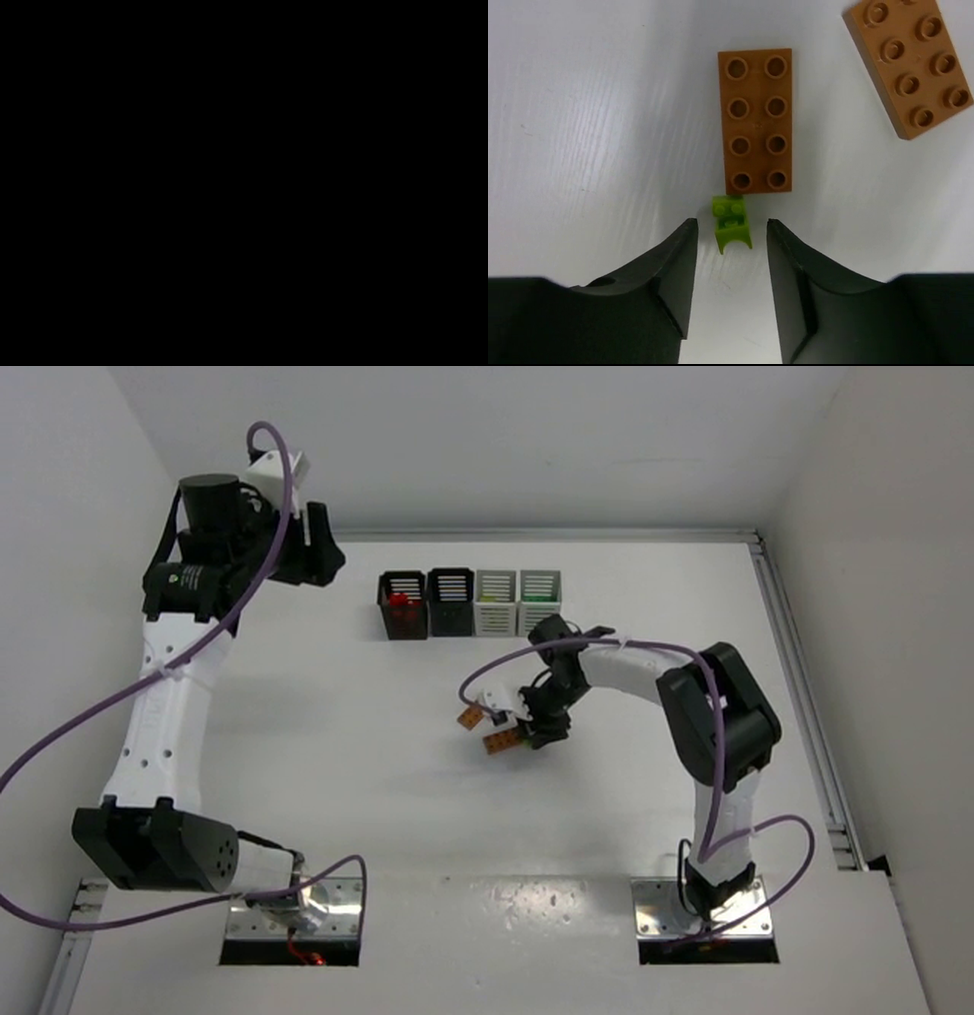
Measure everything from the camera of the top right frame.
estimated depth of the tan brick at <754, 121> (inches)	5.2
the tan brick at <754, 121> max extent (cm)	6.2
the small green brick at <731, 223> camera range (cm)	14.6
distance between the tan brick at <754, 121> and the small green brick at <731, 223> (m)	0.050
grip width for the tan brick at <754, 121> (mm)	31
